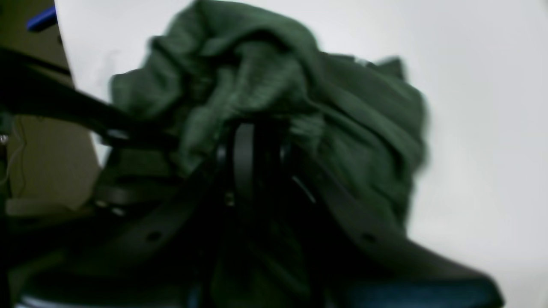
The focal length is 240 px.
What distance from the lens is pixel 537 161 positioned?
0.382 ft

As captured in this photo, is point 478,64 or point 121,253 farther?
point 478,64

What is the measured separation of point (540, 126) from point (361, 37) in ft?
0.335

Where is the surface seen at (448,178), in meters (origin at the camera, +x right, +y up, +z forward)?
(0.097, -0.013, 0.128)

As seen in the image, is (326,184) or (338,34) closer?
(326,184)

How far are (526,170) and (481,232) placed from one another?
0.126 feet

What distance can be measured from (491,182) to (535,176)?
1.9 cm

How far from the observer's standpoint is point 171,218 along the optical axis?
6.3 centimetres

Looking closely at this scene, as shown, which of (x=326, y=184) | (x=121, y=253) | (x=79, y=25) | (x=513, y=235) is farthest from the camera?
(x=79, y=25)

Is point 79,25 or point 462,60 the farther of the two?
point 79,25

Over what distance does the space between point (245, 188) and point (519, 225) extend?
14.2cm

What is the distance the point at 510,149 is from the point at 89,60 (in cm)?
30.7

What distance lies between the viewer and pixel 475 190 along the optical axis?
12.4cm

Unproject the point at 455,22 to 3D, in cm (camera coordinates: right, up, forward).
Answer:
(10.1, 7.2, 12.7)

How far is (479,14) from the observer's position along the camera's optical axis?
0.408 feet

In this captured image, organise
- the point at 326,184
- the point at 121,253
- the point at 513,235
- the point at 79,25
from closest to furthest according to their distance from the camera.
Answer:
the point at 121,253 → the point at 326,184 → the point at 513,235 → the point at 79,25

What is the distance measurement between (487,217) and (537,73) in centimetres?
7.8

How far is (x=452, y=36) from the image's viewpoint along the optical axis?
0.128 meters

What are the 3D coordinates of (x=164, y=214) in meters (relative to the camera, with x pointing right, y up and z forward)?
(-0.030, -0.017, 0.065)

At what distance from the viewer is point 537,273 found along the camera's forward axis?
0.377 ft

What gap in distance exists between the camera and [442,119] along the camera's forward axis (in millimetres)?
129

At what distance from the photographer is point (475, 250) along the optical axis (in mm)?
124

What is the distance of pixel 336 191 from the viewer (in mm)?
72
